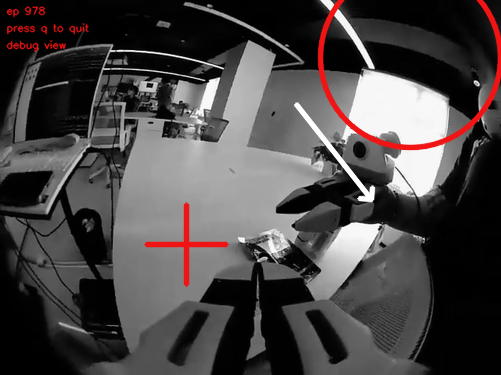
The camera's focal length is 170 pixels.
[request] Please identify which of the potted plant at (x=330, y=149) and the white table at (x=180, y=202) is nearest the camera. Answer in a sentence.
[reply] The potted plant at (x=330, y=149) and the white table at (x=180, y=202) differ in depth, and the closer of them is the white table.
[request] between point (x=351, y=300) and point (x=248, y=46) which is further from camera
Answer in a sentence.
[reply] Of the two, point (x=351, y=300) and point (x=248, y=46), the farther is point (x=248, y=46).
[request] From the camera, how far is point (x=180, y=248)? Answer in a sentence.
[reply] The depth of point (x=180, y=248) is 0.271 meters.
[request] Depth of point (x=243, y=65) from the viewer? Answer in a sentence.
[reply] The camera's distance to point (x=243, y=65) comes out to 2.491 meters.
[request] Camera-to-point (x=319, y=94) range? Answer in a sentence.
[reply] Looking through the camera, point (x=319, y=94) is about 2.694 meters away.
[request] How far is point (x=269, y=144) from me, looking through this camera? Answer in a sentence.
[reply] The picture puts point (x=269, y=144) at a depth of 3.735 meters.
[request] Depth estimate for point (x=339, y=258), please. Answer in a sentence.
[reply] Measured from the camera, point (x=339, y=258) is 0.354 meters away.
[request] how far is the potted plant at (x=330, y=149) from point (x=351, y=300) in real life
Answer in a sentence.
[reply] Measured in 3D, the distance from point (x=351, y=300) to the potted plant at (x=330, y=149) is 1.154 meters.
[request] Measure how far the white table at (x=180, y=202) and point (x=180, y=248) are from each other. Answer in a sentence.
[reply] From the white table at (x=180, y=202) to point (x=180, y=248) it is 0.159 meters.
